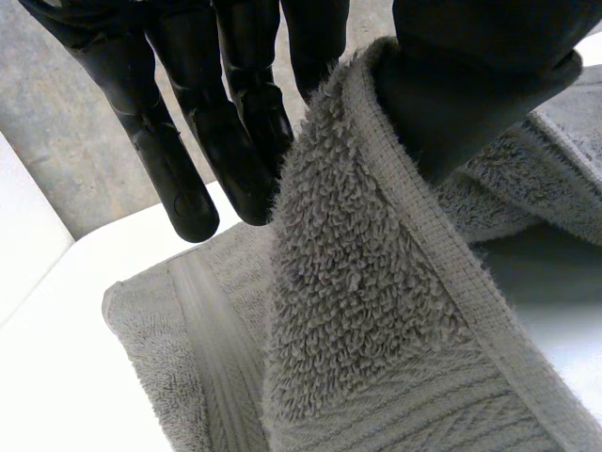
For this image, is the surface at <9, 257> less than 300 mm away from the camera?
no
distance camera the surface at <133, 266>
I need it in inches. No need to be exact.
17 in
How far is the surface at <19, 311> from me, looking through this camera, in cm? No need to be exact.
42 cm
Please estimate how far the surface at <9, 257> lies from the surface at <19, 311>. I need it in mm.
80 mm
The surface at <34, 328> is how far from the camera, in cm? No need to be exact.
37 cm
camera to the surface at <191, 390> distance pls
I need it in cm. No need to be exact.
20 cm
